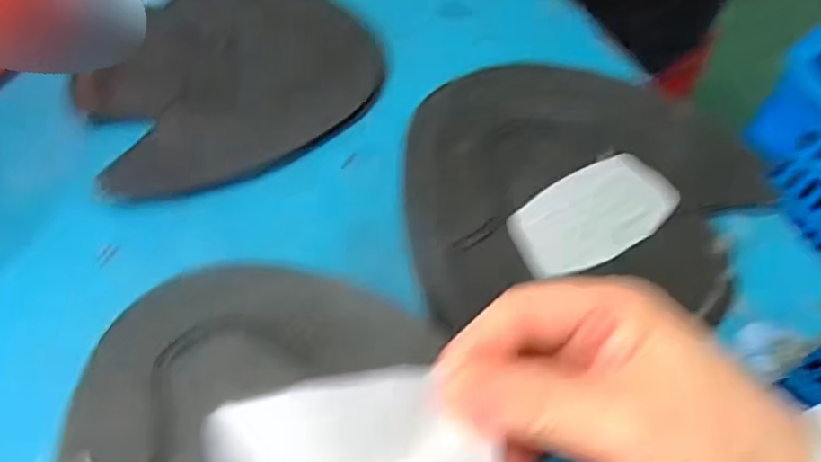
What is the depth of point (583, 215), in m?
0.337
